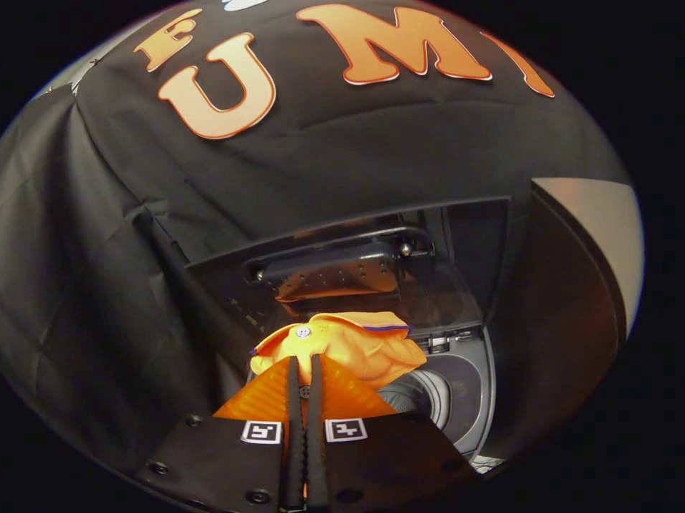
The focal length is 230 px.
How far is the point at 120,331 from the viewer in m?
0.434

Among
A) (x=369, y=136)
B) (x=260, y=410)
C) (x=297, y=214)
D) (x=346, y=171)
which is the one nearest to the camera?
(x=260, y=410)

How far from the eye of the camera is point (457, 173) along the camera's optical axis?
0.491 m

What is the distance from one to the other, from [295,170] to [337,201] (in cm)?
14.2

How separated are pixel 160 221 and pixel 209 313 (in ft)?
1.423

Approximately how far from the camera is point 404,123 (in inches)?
16.48

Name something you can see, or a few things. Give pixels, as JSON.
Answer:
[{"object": "dark curved panel", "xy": [555, 320]}, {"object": "orange garment", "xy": [341, 346]}]

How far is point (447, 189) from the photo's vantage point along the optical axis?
527mm

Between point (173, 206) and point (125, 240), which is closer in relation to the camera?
point (125, 240)

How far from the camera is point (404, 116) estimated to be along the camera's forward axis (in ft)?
1.330

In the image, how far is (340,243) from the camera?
213 millimetres

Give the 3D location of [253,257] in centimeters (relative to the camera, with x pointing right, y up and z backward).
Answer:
(-9.3, -0.1, -23.3)

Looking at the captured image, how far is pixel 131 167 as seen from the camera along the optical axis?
17.51 inches

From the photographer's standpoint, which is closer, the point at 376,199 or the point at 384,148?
the point at 384,148

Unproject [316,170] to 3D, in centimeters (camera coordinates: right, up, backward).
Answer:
(-5.6, 24.0, -53.2)

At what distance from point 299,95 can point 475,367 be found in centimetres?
63.2

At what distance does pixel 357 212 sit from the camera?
61.5cm

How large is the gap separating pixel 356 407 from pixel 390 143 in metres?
0.535
